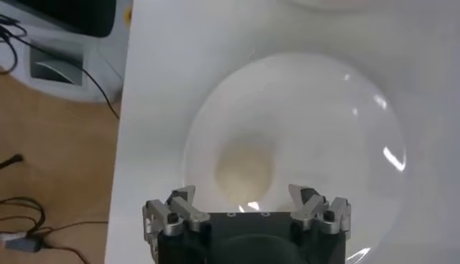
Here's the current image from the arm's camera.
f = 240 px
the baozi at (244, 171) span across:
7.9 cm.
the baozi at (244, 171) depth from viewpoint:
32.7 cm.
